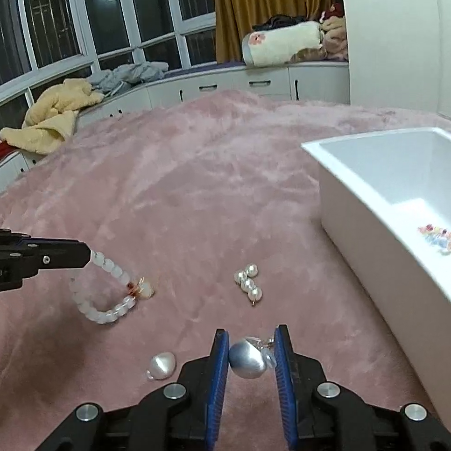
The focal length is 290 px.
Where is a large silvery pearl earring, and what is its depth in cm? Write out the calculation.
Position in the image: (247, 358)
Endpoints: (251, 336), (251, 379)
Size in pixels = 379 - 336 = 43 px
Actual size ≈ 1.8 cm
Depth = focal length * actual size / size in pixels = 290 * 1.8 / 43 = 12.1 cm
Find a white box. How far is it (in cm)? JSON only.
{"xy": [415, 278], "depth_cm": 14.5}
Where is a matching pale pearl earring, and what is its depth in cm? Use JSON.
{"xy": [164, 364], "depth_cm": 20.4}
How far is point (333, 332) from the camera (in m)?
0.212
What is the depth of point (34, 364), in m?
0.204
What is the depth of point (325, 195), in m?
0.265
